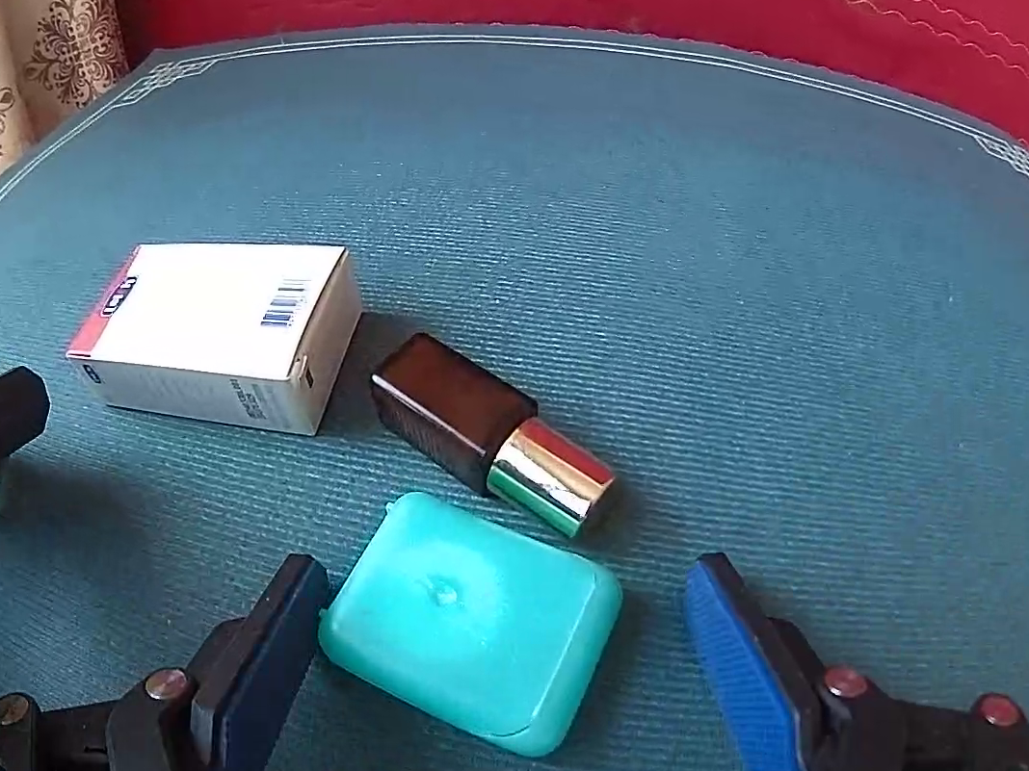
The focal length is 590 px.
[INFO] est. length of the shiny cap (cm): 2.2
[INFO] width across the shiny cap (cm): 1.6
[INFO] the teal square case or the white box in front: teal square case
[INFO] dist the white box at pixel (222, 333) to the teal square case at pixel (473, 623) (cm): 8.7
